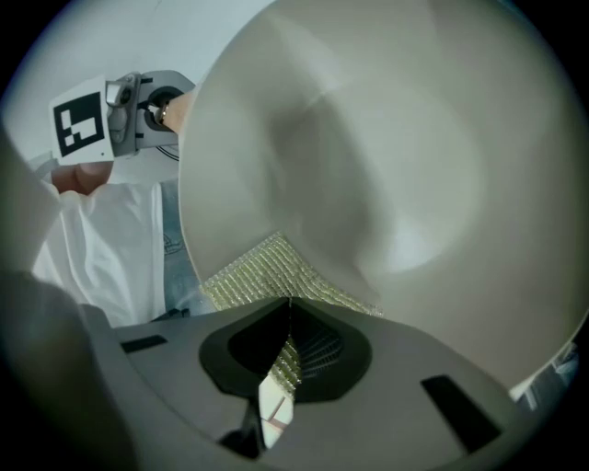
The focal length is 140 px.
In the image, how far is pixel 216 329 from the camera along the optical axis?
0.056 meters

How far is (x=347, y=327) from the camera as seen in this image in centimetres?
6.1

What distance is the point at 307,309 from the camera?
8.5 cm

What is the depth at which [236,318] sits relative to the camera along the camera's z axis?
0.069 m

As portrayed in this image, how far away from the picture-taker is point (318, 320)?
0.240ft

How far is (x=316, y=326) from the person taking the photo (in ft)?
0.249

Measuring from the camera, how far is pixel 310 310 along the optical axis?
0.274ft

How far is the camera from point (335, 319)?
6.8 centimetres
